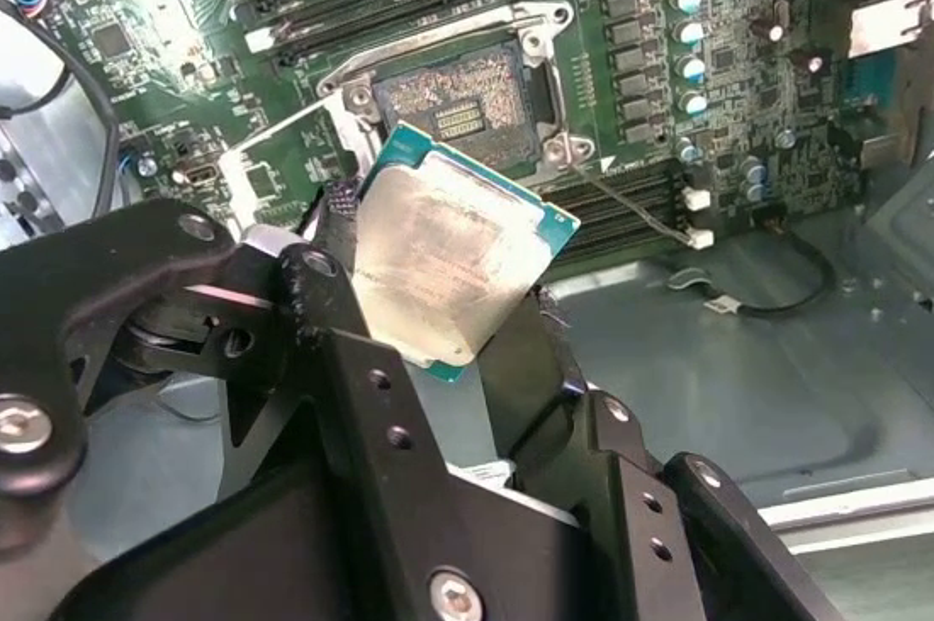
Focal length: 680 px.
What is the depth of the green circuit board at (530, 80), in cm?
26.6
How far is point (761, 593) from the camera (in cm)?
9.0
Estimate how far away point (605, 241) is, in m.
0.308
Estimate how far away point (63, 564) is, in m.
0.061
